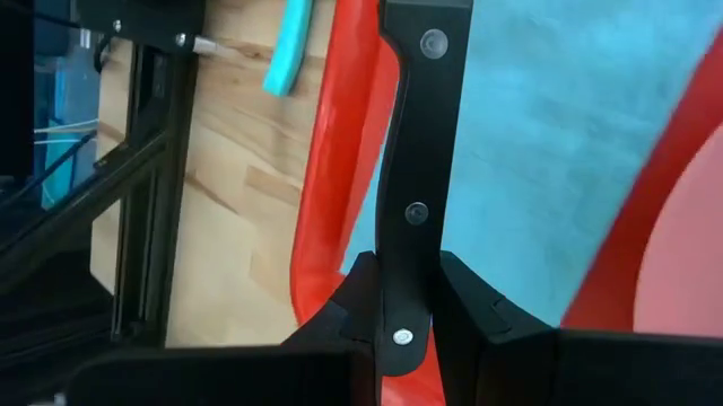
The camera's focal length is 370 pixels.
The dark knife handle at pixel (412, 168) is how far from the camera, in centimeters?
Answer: 8.7 cm.
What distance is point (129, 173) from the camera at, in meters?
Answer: 0.294 m.
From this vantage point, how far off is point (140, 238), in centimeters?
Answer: 35.5 cm.
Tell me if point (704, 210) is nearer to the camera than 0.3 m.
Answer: Yes.
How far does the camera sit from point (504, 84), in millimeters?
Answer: 167 mm.
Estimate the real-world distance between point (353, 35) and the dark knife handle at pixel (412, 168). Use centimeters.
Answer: 13.9 cm.
